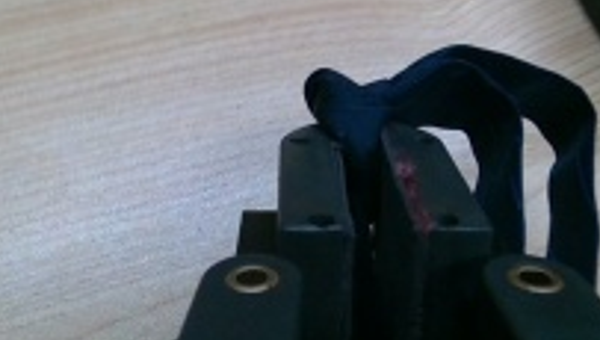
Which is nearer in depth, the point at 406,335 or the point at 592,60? the point at 406,335
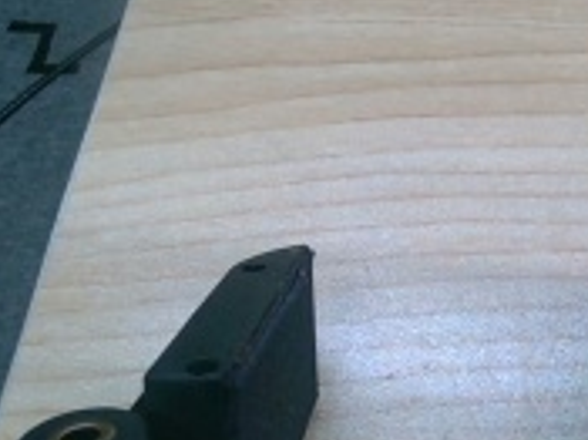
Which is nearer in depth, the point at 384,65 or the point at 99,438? the point at 99,438
